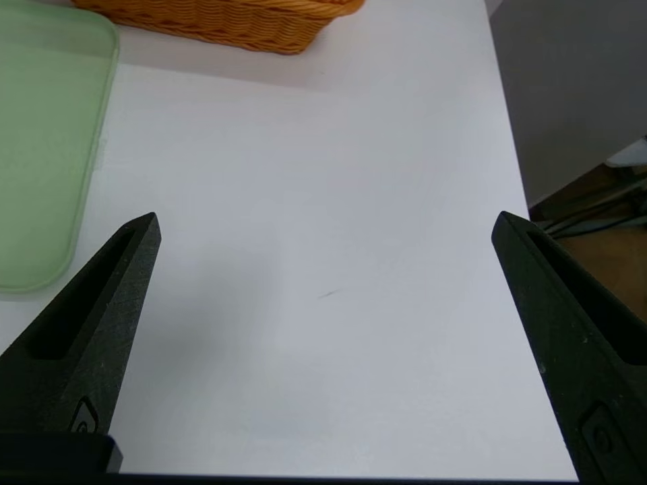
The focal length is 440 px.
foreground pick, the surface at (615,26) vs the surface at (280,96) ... surface at (280,96)
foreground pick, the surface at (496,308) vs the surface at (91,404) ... surface at (91,404)
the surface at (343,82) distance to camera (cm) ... 45
